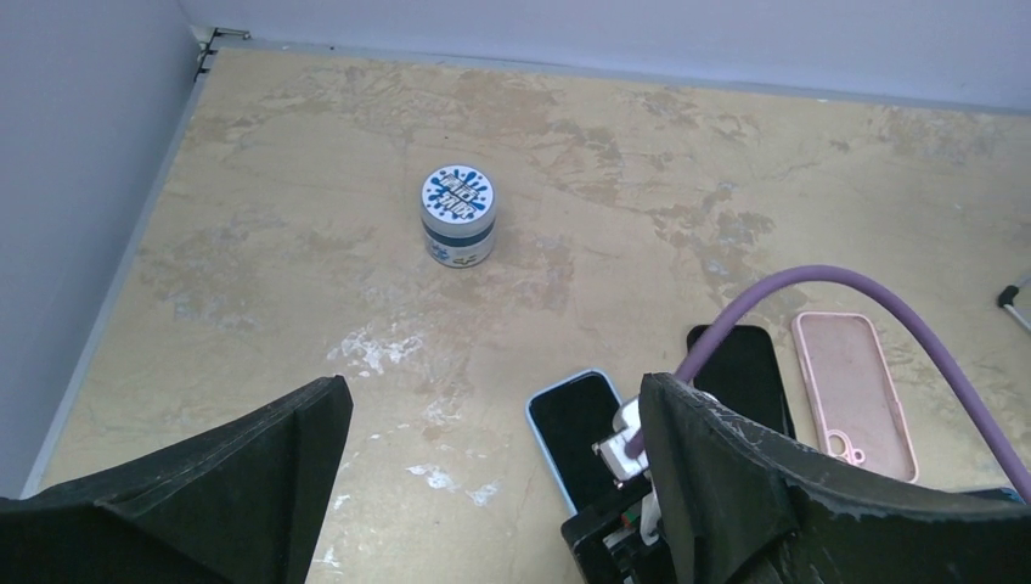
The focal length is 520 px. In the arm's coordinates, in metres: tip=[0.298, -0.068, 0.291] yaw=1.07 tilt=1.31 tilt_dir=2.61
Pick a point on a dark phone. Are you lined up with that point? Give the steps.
Dark phone: pixel (739, 376)
Spot straight below the gripper: (479, 499)
Offset right in the picture: about 0.219 m
Offset up in the picture: about 0.099 m
Picture right, in the arm's axes = (cos(yaw), sin(yaw)) = (cos(1.07), sin(1.07)) = (0.480, 0.877)
Picture up, in the arm's axes = (-sin(yaw), cos(yaw)) = (-0.877, 0.480)
Move = offset right * picture right + offset up * picture up = 0.219 * (0.480, 0.877) + 0.099 * (-0.877, 0.480) = (0.018, 0.240) m
Target = tip + move = (0.298, -0.068) + (0.018, 0.240) = (0.316, 0.172) m
Distance to move = sqrt(0.018^2 + 0.240^2) = 0.241 m
Lined up (within 0.02 m)? 0.241 >= 0.02, so no
